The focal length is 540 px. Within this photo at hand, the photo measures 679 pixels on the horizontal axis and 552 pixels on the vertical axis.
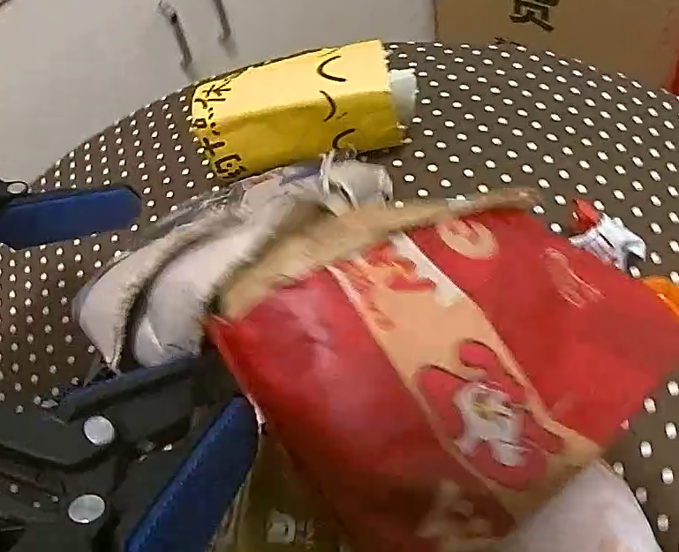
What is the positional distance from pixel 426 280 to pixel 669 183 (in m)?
0.165

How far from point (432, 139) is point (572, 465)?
184 millimetres

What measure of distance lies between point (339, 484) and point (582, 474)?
0.055 meters

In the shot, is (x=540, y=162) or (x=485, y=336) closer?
(x=485, y=336)

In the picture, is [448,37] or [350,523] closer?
[350,523]

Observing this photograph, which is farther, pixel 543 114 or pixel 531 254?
pixel 543 114

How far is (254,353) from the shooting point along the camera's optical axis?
10.6 centimetres

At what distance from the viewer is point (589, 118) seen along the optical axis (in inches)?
9.55

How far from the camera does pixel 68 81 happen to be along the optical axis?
0.592 meters

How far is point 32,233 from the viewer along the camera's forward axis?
16.9 cm

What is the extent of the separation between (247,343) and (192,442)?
23mm

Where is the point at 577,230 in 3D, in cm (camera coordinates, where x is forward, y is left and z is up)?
(19.1, -8.9, 1.7)

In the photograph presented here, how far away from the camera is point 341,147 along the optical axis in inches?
9.61

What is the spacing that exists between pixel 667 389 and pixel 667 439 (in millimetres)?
19

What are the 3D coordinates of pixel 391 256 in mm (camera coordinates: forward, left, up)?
(114, -11, 4)

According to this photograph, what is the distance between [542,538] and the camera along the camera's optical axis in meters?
0.102

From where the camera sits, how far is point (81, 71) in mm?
597

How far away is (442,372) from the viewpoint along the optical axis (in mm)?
104

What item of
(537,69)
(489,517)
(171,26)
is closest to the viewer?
(489,517)

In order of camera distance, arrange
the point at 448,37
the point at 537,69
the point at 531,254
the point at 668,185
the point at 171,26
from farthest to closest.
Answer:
the point at 448,37 → the point at 171,26 → the point at 537,69 → the point at 668,185 → the point at 531,254

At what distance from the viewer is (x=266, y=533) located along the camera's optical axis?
128 mm

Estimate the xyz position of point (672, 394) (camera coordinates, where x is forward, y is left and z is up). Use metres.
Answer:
(0.157, -0.110, -0.043)

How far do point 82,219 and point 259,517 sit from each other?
0.389 ft
